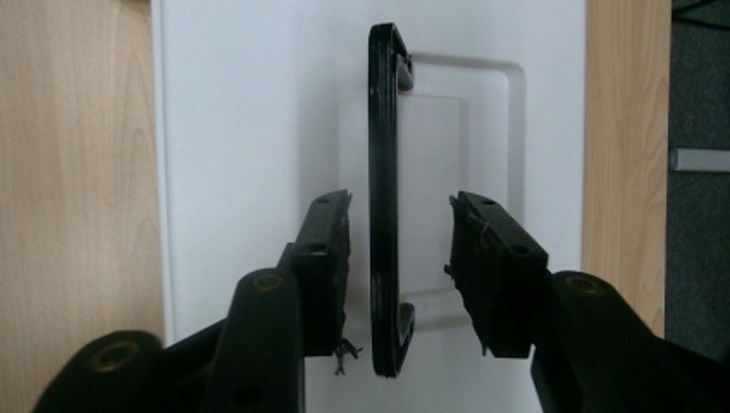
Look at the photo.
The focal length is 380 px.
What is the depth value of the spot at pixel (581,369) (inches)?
The camera depth at the spot at pixel (581,369) is 2.2 inches.
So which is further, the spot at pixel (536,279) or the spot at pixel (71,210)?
Of the spot at pixel (536,279) and the spot at pixel (71,210), the more remote from the camera is the spot at pixel (71,210).
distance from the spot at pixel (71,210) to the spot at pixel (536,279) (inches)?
The direct distance between the spot at pixel (71,210) and the spot at pixel (536,279) works out to 11.0 inches.
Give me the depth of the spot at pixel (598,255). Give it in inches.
Seen from the camera, the spot at pixel (598,255) lies at a depth of 14.0 inches.
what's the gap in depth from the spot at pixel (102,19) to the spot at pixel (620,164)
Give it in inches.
Relative to the spot at pixel (102,19), the spot at pixel (620,164) is further back by 4.6 inches.
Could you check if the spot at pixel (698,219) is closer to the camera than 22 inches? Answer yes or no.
no
